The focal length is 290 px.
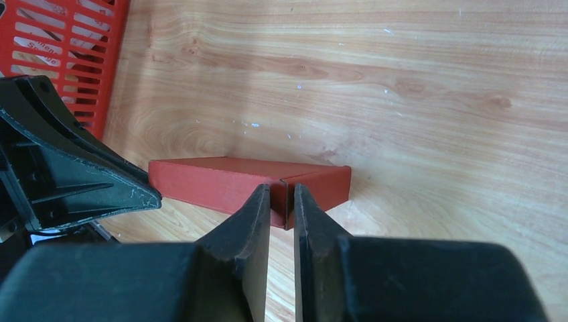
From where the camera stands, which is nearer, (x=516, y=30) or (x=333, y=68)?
(x=516, y=30)

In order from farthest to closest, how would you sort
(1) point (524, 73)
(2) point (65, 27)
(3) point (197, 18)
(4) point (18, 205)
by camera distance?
1. (2) point (65, 27)
2. (3) point (197, 18)
3. (4) point (18, 205)
4. (1) point (524, 73)

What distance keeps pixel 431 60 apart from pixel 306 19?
3.98 inches

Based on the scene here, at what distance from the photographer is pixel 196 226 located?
1.005ft

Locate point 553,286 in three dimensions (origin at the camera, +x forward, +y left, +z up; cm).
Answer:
(14.6, -13.9, -6.5)

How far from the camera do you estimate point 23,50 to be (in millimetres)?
306

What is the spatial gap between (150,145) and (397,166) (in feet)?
0.959

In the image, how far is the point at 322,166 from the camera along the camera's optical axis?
213 millimetres

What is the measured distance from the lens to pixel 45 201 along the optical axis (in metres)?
0.197

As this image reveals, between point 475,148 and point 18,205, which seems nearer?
point 475,148

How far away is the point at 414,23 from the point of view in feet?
0.595

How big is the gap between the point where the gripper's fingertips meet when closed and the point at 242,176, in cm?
2.0

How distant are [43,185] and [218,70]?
0.562 ft

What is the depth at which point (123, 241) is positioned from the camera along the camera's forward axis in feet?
1.300

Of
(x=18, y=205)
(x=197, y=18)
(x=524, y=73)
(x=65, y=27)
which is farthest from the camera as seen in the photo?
(x=65, y=27)

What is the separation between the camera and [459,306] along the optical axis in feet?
0.096

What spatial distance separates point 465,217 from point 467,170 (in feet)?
0.091

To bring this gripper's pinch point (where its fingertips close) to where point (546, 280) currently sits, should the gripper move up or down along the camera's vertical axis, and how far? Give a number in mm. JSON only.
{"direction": "down", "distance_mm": 44}

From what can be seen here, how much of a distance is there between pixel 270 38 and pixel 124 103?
25.2cm

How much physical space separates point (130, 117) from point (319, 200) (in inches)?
12.43

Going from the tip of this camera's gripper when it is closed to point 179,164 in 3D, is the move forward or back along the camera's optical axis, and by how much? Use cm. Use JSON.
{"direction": "forward", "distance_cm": 4.4}

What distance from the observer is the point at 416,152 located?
0.182m

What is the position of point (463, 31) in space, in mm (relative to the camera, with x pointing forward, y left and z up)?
(166, -107, 75)

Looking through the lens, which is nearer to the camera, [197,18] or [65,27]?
[197,18]

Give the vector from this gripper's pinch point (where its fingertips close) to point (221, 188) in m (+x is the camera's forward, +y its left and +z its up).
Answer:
(0.021, 0.029, 0.001)

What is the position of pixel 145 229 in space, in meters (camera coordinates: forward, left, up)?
(0.364, 0.172, -0.088)

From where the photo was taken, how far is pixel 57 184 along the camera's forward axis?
20.0cm
